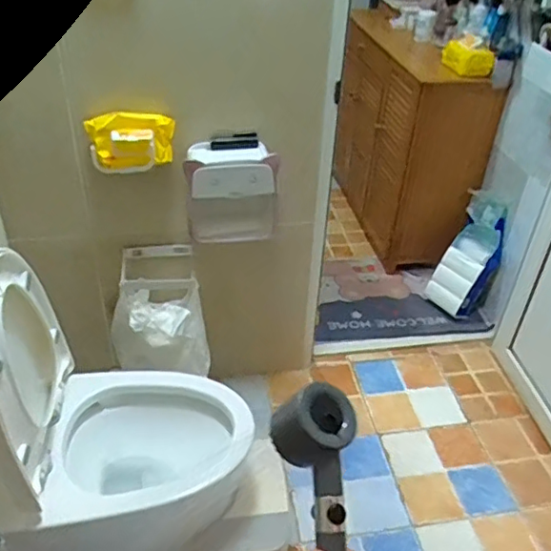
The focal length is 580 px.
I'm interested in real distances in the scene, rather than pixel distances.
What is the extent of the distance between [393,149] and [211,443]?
122.5 cm

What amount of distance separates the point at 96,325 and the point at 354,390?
77.1 centimetres

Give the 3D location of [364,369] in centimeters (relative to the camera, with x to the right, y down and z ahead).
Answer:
(27.6, 29.1, 180.7)

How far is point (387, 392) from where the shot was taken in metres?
1.772

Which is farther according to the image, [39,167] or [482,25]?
[482,25]

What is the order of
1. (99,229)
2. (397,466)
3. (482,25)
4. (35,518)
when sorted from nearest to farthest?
(35,518), (99,229), (397,466), (482,25)

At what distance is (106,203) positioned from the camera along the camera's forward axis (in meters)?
1.432

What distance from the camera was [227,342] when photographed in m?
1.674

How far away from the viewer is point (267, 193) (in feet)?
4.422

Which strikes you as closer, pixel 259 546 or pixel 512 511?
pixel 259 546

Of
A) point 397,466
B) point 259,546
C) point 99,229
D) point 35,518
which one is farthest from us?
point 397,466

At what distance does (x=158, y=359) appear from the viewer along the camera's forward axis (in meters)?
1.507

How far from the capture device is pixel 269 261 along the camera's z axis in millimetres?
1596

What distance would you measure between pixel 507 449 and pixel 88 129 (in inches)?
53.97

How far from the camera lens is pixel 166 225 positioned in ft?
4.925

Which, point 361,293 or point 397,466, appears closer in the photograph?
point 397,466

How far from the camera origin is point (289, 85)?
4.500ft

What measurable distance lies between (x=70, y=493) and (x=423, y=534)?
2.684 ft

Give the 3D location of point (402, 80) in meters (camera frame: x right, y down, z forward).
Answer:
(0.440, -0.674, 2.013)

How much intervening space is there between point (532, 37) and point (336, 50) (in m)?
0.825

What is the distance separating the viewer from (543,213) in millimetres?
1769

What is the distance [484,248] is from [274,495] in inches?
43.42

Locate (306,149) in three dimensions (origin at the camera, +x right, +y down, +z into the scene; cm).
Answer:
(7.6, -31.0, 143.1)
